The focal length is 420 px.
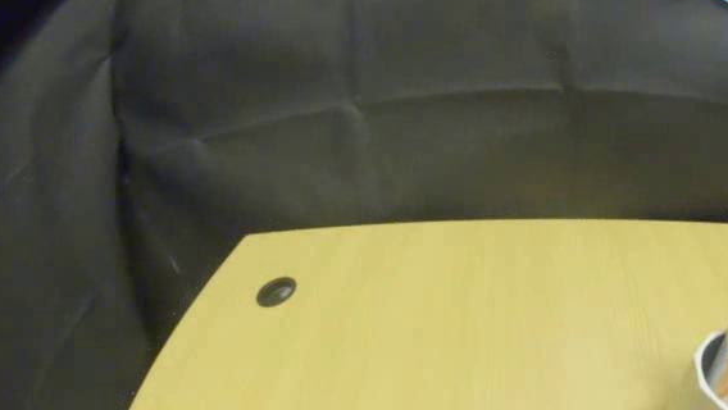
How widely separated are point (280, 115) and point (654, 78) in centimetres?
52.0

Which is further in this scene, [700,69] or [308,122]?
[308,122]

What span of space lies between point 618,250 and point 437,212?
270 mm

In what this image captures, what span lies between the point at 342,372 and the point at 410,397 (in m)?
0.079

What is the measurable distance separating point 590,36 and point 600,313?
39.1cm

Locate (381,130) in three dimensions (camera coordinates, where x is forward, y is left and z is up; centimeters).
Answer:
(57.8, -1.8, 12.0)

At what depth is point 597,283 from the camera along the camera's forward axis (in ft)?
1.240

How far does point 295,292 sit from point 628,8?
0.579 meters

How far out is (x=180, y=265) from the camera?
2.735 ft

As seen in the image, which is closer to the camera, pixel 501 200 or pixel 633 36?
pixel 633 36

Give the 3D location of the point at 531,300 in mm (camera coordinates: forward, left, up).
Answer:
(383, -170, -110)

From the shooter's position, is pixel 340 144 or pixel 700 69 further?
pixel 340 144

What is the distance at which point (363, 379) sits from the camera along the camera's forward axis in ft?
1.132

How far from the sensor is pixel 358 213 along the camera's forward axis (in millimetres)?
649

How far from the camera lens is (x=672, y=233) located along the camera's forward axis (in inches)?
16.79

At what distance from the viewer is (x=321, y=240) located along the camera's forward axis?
620mm

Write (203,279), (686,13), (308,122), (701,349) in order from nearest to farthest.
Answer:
(701,349), (686,13), (308,122), (203,279)

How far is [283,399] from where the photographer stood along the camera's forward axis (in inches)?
13.77

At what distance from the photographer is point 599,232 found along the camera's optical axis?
471mm

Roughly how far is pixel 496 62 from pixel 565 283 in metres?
0.331

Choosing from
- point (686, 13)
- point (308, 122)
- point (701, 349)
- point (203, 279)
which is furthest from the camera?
point (203, 279)

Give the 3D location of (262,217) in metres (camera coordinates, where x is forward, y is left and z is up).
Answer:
(0.707, 0.179, -0.015)

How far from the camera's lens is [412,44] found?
0.511 metres
